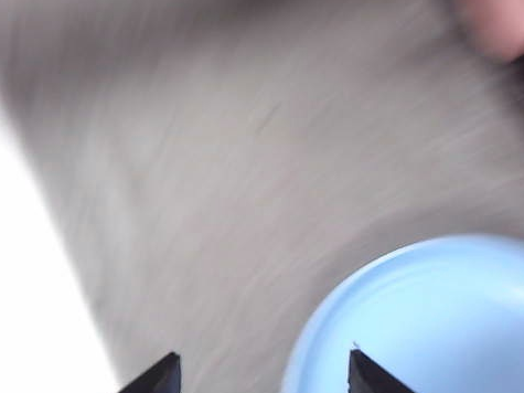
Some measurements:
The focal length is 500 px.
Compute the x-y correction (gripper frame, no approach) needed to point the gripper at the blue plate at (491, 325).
right 13.0 centimetres / down 7.3 centimetres
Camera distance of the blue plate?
28.7 centimetres
